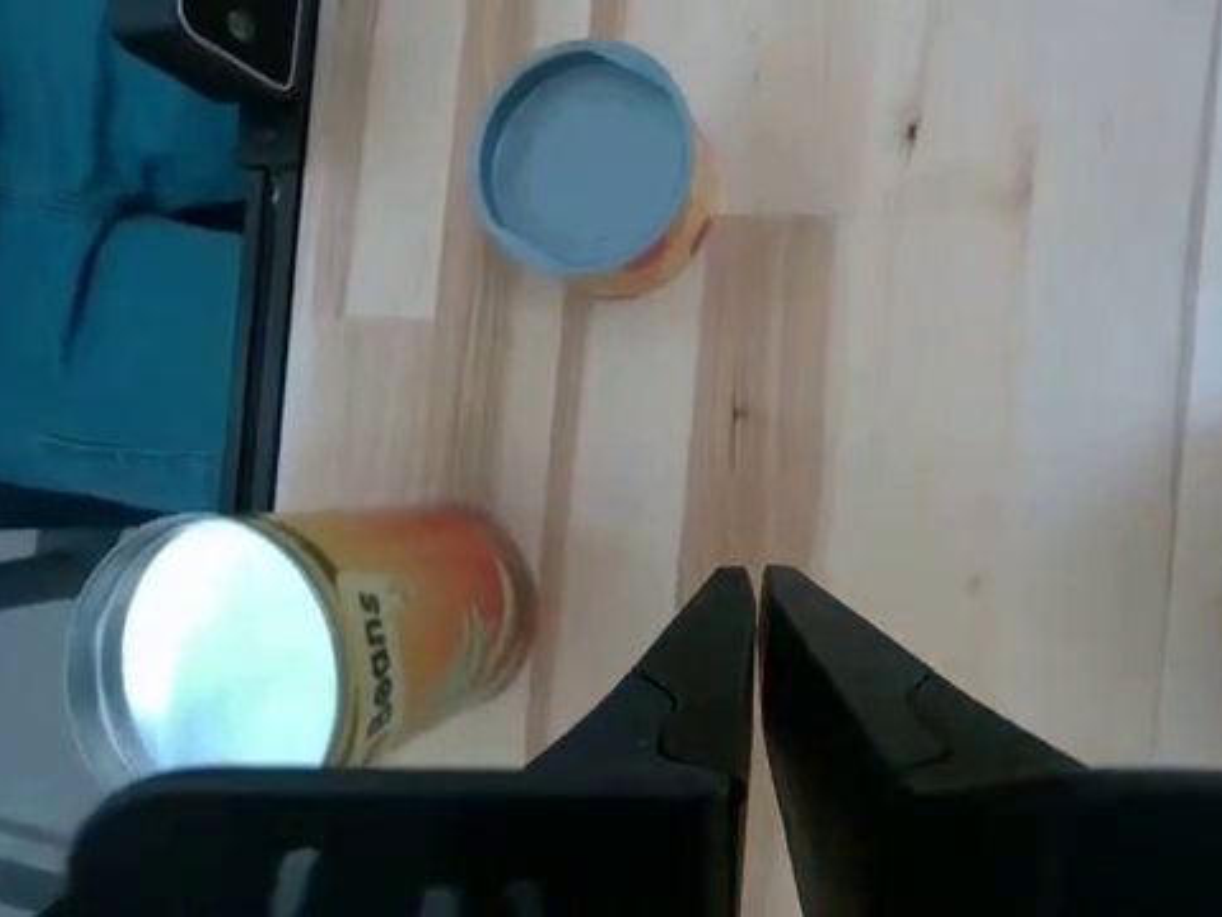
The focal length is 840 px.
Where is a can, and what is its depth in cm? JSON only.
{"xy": [288, 635], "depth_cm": 16.8}
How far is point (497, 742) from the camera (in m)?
0.262
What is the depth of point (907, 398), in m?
0.236
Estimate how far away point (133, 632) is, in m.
0.179
